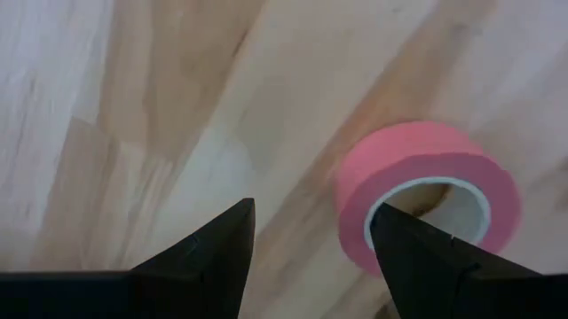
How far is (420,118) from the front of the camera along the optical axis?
10.2cm

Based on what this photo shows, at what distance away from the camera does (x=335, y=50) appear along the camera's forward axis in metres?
0.089

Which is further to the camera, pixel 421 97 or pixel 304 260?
pixel 304 260

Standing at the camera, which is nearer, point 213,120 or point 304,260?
point 213,120

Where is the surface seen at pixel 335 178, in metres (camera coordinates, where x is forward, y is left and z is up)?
(0.113, -0.019, -0.007)

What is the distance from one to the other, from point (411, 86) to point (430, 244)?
0.053 m

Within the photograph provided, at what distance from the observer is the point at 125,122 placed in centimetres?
9.8

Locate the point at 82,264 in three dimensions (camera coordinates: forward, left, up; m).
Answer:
(0.133, 0.096, -0.048)

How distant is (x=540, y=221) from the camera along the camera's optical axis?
0.133m

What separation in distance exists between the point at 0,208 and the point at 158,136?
7.6 cm

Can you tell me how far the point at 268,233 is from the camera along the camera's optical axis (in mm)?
128

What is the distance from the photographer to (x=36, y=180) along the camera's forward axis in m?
0.108

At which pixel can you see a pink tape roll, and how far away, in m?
(426, 181), 0.089 m

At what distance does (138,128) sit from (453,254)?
102mm

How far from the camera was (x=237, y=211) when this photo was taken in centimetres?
9.4

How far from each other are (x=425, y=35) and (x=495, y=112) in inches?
1.64

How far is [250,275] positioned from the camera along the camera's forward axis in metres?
0.142
